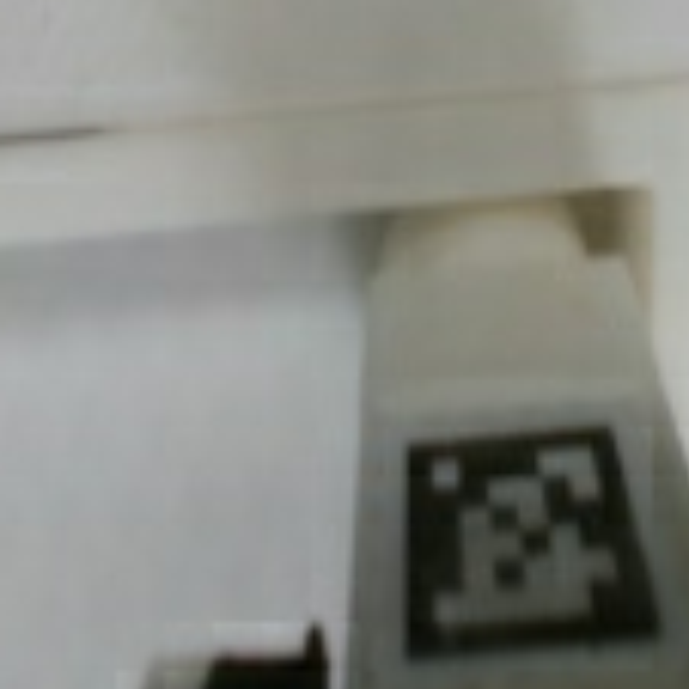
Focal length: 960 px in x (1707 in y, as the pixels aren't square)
deeper of point (295, 618) and point (259, 124): point (295, 618)
far object point (173, 405) vs point (527, 185): point (173, 405)
camera range to point (210, 393): 6 in
